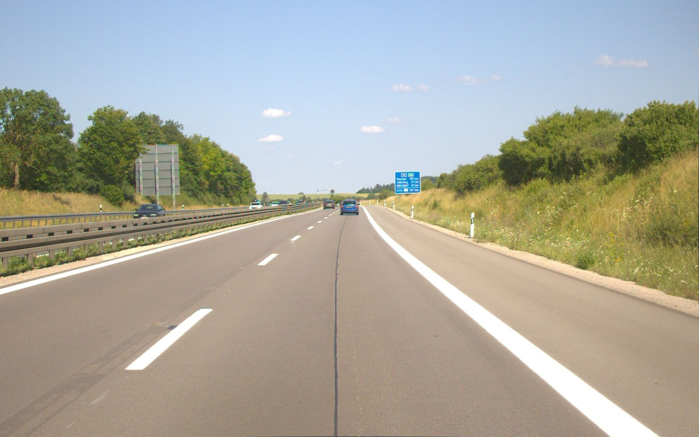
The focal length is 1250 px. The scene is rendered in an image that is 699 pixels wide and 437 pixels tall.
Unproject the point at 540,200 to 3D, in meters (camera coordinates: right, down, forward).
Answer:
(9.35, -0.65, 60.25)

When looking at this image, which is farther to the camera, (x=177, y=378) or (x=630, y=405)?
(x=177, y=378)

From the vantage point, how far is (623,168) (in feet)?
179

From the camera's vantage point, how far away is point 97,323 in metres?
15.1

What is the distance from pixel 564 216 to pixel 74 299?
32032mm

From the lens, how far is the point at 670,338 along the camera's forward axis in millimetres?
13923

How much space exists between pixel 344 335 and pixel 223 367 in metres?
3.11

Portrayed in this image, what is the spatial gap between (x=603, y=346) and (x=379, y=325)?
2.98 m

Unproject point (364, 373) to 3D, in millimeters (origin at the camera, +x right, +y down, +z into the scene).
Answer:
(151, 1392, 10981)

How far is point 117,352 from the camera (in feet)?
40.5

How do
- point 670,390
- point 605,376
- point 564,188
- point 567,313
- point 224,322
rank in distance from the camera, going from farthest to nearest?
point 564,188, point 567,313, point 224,322, point 605,376, point 670,390

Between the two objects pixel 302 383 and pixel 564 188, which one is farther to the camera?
pixel 564 188

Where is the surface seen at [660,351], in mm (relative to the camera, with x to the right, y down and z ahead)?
(3219, 1401, 12792)

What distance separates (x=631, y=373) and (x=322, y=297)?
28.2ft

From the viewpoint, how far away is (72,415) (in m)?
8.77

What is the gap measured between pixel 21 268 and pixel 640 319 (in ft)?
45.0

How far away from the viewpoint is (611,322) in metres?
15.8

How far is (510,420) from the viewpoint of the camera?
8699 millimetres

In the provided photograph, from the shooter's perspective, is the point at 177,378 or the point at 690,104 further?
the point at 690,104

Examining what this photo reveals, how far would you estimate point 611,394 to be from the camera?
9938 mm

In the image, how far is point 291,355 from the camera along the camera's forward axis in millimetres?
12207

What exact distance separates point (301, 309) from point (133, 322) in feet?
9.54

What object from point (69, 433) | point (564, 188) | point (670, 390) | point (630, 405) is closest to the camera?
point (69, 433)
